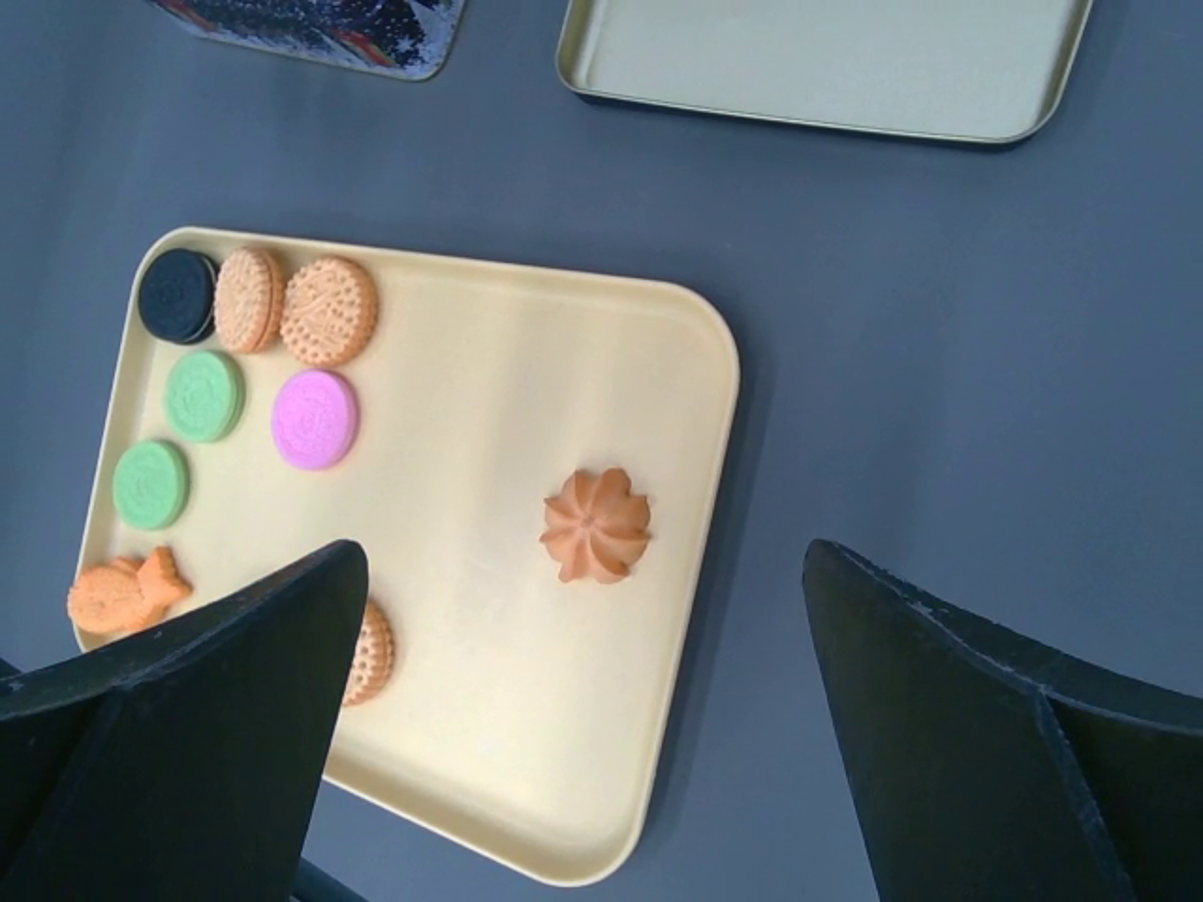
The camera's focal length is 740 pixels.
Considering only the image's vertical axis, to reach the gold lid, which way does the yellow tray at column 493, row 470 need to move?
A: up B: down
A: up
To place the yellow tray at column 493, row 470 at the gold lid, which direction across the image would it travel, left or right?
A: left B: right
B: right
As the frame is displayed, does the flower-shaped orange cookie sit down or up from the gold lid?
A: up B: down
B: down
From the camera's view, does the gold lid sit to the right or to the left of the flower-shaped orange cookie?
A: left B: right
B: right
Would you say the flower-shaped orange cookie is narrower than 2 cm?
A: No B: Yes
A: No
